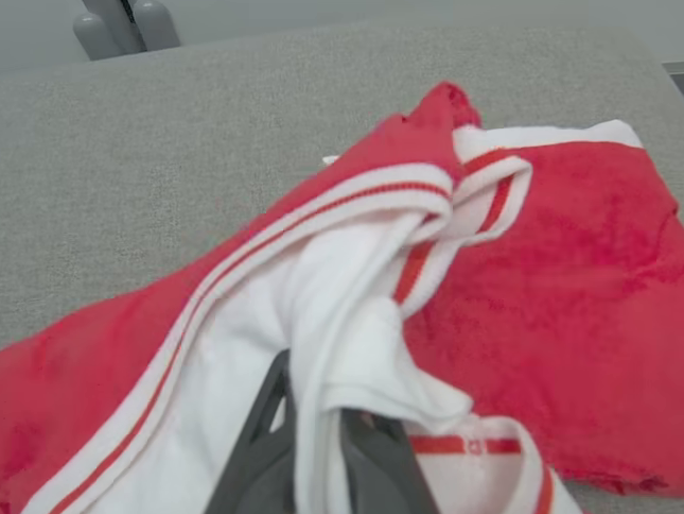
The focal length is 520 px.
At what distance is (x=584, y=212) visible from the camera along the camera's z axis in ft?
0.704

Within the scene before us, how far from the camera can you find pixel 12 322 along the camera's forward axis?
0.234m

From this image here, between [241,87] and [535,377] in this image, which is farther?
[241,87]

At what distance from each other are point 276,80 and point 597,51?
0.184 meters

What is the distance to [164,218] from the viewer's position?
25.7 centimetres

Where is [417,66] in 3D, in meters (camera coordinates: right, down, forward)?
(0.042, -0.108, 0.300)

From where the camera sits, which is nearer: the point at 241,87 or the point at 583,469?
the point at 583,469

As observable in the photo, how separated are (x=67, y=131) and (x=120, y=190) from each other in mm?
56

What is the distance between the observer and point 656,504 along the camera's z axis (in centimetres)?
20.1

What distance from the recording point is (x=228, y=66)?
0.304 m

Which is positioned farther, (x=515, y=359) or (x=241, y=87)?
(x=241, y=87)

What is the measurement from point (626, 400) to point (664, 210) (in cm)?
8.3

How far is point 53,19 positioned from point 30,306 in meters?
0.244

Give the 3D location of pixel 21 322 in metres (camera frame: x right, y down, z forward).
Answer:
(-0.150, 0.031, 0.234)

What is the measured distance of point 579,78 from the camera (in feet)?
0.966

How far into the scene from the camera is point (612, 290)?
19.9cm

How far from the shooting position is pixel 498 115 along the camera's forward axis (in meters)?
0.284

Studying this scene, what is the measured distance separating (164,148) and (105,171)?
33 mm

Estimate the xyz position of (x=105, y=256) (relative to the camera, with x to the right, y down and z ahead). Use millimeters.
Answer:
(-116, 0, 248)

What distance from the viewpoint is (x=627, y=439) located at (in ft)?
0.576

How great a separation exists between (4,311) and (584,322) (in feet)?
0.829
